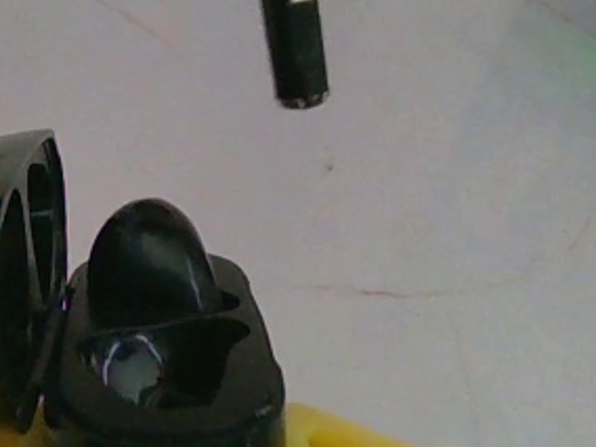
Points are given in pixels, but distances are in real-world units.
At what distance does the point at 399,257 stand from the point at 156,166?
92 millimetres

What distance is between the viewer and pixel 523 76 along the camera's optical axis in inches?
15.85

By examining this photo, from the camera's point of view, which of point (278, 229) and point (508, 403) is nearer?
point (508, 403)

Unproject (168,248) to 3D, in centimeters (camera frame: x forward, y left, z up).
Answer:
(8.1, 1.3, -0.2)

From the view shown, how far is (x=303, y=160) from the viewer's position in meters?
0.32

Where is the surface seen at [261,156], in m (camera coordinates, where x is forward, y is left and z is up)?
(0.319, 0.015, 0.026)

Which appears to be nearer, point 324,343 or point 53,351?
point 53,351

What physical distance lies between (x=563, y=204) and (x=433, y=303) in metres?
0.09

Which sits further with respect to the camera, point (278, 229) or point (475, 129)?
point (475, 129)

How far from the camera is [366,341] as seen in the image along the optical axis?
10.75 inches

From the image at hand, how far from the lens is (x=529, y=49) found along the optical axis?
421 mm

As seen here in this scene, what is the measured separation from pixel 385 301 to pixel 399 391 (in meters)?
0.03

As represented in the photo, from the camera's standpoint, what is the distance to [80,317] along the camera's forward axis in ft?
0.25

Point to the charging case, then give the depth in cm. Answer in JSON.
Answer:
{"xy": [156, 414], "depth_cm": 6.2}

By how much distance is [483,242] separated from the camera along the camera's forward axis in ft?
1.04

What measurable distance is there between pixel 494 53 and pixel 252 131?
145 millimetres

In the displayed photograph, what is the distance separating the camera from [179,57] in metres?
0.35

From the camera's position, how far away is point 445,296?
0.968ft
